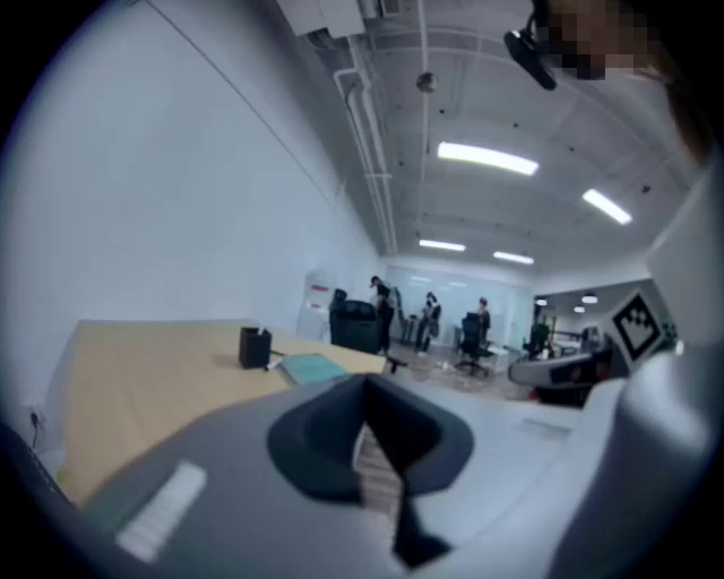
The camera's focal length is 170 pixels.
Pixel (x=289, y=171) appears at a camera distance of 118.8 centimeters.
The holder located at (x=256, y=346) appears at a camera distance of 46.3 centimeters.
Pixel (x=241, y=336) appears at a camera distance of 47.5 centimeters.
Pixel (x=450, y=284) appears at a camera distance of 507.6 centimeters.
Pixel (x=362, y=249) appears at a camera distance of 360.9 centimeters.
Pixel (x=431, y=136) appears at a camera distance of 204.7 centimeters.
